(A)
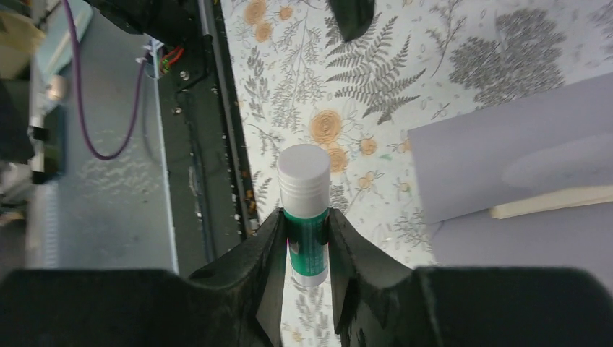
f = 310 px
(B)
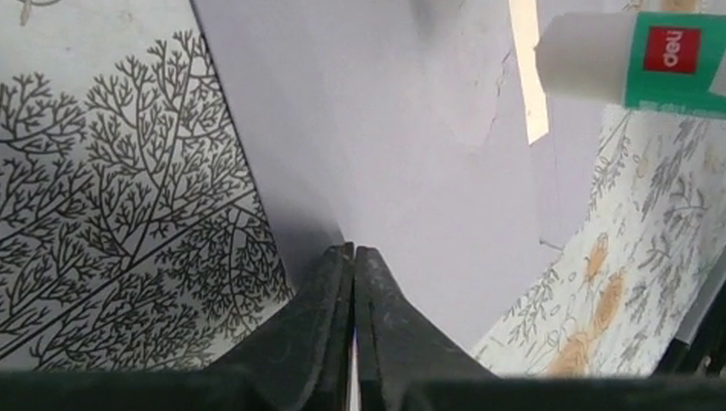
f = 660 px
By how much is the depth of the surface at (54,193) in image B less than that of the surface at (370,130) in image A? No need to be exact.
23 cm
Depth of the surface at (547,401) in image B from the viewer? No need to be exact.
approximately 3 cm
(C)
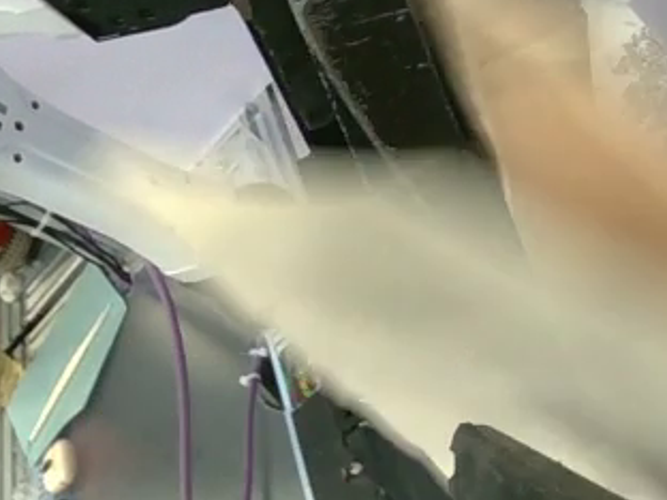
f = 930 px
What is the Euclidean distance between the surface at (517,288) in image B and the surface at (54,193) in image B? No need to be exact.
approximately 16 cm
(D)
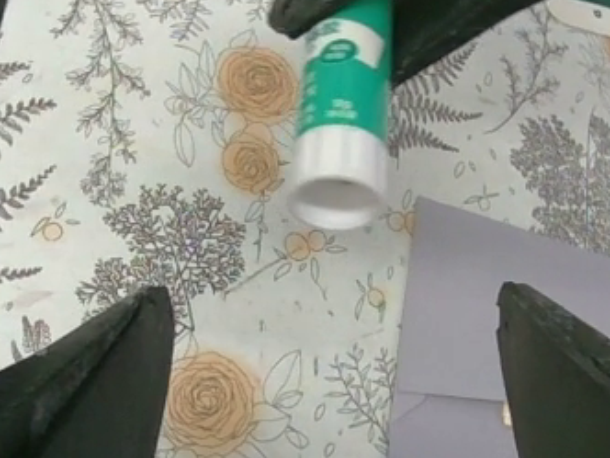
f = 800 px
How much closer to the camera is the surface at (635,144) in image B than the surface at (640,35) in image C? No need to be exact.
36 cm
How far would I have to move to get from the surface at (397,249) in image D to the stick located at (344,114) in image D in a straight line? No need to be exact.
approximately 22 cm
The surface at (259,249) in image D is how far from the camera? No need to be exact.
approximately 35 cm
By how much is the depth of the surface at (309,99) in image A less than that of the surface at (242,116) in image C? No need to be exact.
58 cm
